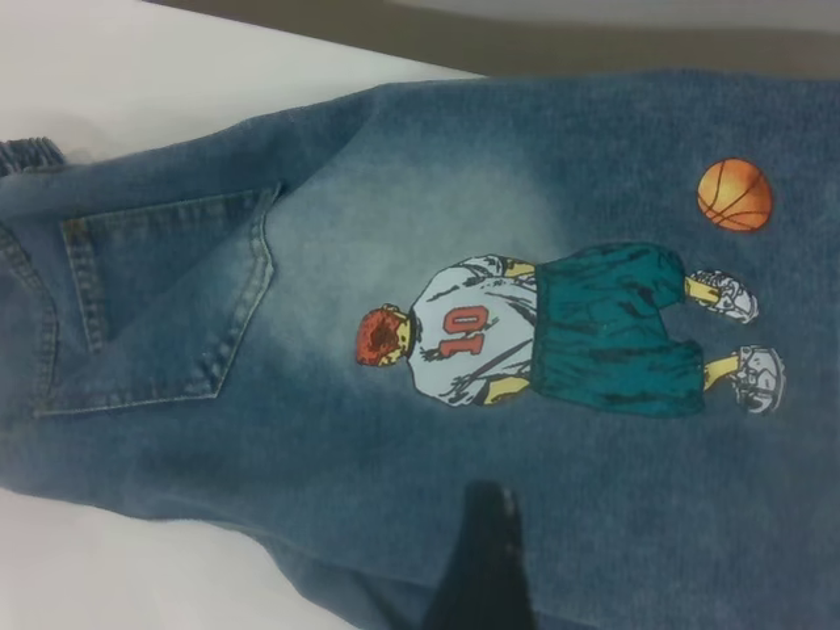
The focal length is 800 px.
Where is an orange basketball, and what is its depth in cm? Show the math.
Location: (735, 193)
Opposite edges: (698, 195), (771, 195)
Span in pixels = 771 - 698 = 73 px
Actual span ≈ 2.5 cm
Distance = focal length × actual span / span in pixels = 800 × 2.5 / 73 = 27.4 cm
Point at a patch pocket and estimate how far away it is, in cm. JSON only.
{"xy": [158, 302], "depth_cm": 35.1}
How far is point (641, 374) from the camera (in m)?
0.270
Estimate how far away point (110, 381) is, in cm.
35.6
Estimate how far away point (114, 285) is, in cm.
38.7
